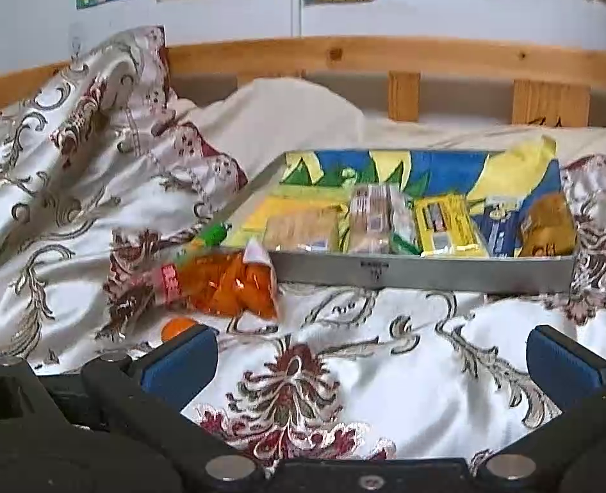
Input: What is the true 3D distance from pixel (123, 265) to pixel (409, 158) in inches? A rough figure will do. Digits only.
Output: 15
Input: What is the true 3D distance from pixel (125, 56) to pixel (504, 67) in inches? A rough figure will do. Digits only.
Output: 22
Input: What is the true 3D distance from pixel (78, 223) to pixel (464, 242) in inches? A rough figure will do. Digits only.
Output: 15
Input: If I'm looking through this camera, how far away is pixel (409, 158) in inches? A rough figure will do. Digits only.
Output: 24
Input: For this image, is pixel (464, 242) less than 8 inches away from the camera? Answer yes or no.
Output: No
